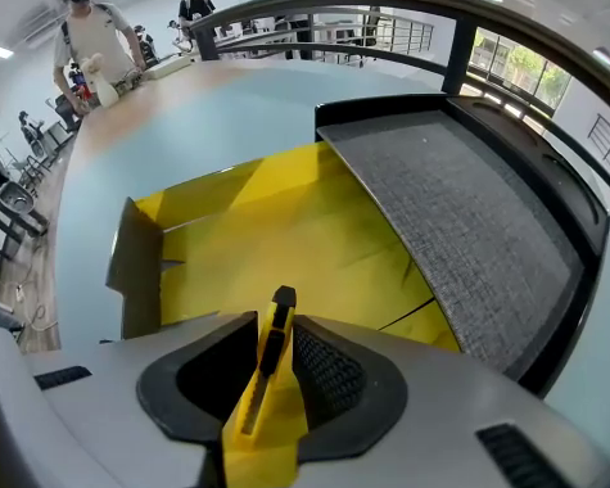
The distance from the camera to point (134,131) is 316 millimeters.
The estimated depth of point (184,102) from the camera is 377 millimeters.
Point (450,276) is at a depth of 80 millimeters.
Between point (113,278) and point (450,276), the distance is 188 millimeters.
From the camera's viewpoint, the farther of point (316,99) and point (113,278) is point (316,99).
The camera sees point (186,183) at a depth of 135 millimeters.
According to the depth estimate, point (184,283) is 141 millimeters from the camera.
